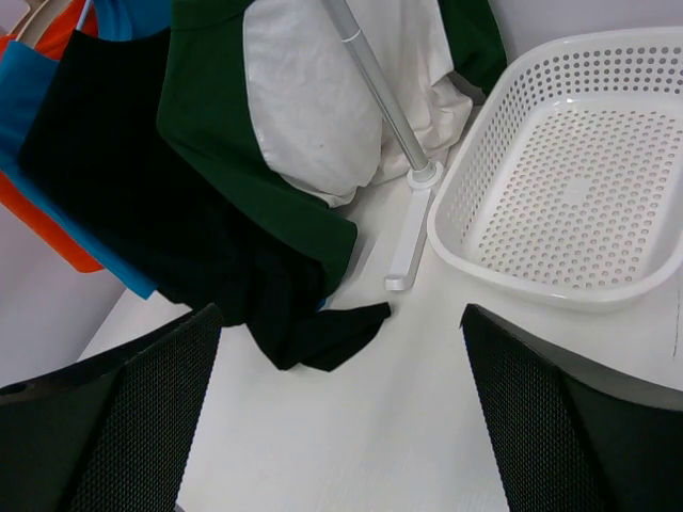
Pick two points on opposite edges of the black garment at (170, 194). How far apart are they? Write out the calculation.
True size ≈ 42.3 cm
Edge pixels: (63, 59), (304, 363)
Size in the image = √((304 - 63)² + (363 - 59)²) = 388 px
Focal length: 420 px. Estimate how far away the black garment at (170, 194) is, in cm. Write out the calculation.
Distance from the camera = focal length × true size / size in the image = 420 × 42.3 / 388 = 45.8 cm
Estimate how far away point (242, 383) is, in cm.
59.1
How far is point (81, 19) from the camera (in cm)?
48.9
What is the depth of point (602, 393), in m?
0.071
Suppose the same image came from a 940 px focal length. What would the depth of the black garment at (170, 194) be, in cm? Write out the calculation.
Distance from the camera = focal length × true size / size in the image = 940 × 42.3 / 388 = 102.5 cm
